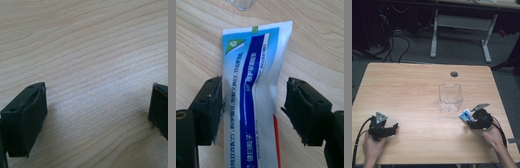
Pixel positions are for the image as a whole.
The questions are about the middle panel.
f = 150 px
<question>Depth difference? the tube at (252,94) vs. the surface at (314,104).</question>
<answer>2.1 cm</answer>
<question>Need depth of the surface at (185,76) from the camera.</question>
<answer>12.1 cm</answer>
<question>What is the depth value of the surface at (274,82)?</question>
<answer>10.0 cm</answer>
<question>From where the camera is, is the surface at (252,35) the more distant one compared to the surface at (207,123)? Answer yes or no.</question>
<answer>yes</answer>
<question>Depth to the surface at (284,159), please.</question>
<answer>12.5 cm</answer>
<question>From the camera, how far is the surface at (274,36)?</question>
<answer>11.4 cm</answer>
